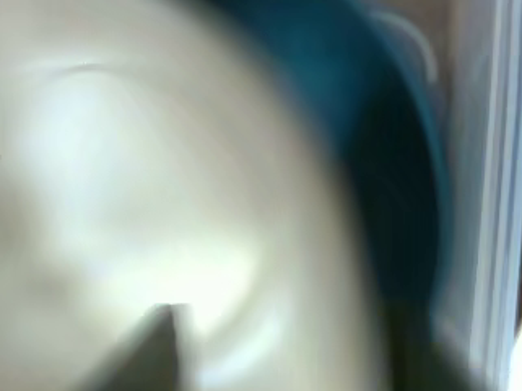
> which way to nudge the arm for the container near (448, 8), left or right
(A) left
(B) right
B
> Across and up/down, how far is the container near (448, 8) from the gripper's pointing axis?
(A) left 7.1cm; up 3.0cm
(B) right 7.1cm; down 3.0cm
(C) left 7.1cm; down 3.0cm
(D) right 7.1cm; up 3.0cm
D
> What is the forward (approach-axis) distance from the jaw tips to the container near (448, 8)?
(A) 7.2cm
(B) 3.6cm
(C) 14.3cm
C
